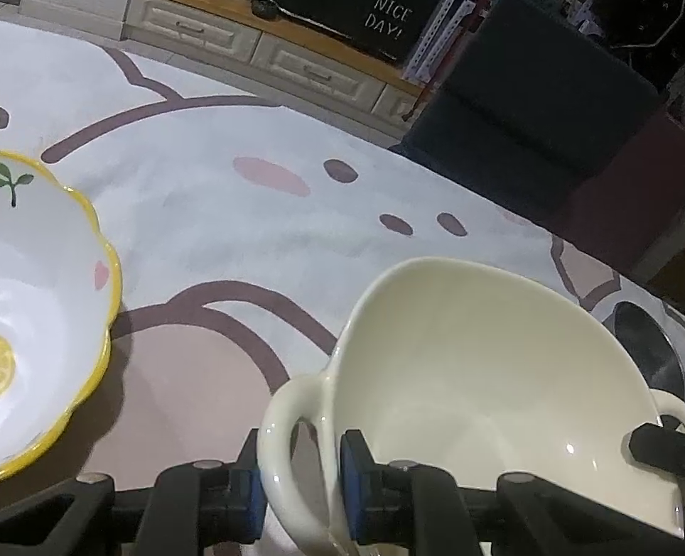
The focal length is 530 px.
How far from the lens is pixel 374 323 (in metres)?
0.173

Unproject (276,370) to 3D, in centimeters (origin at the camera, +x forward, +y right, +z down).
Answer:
(23.7, -3.0, 4.2)

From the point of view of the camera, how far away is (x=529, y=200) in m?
1.102

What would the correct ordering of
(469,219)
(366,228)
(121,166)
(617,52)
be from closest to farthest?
(121,166)
(366,228)
(469,219)
(617,52)

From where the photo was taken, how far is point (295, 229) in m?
0.303

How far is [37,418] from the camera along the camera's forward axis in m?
0.162

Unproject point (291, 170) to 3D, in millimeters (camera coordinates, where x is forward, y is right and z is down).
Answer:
(336, -32, -69)

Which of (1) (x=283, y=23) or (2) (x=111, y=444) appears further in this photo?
(1) (x=283, y=23)

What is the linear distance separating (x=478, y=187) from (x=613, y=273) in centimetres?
66.4

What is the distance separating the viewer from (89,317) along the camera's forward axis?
7.18 inches

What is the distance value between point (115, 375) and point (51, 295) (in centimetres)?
4.4

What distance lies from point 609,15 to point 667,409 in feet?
5.902

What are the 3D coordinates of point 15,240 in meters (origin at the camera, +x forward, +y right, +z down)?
(0.198, -0.141, -0.019)

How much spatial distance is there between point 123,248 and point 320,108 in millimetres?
1772

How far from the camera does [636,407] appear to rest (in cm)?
20.1

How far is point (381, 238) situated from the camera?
0.330m

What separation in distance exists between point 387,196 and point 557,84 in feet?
2.429

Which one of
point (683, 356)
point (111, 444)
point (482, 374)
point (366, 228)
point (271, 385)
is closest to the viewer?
point (111, 444)

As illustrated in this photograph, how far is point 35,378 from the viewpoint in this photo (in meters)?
0.175

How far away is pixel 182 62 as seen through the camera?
177.0cm

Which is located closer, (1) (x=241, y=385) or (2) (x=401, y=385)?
(2) (x=401, y=385)

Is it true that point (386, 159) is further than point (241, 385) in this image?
Yes

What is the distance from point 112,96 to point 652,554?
35.9 centimetres
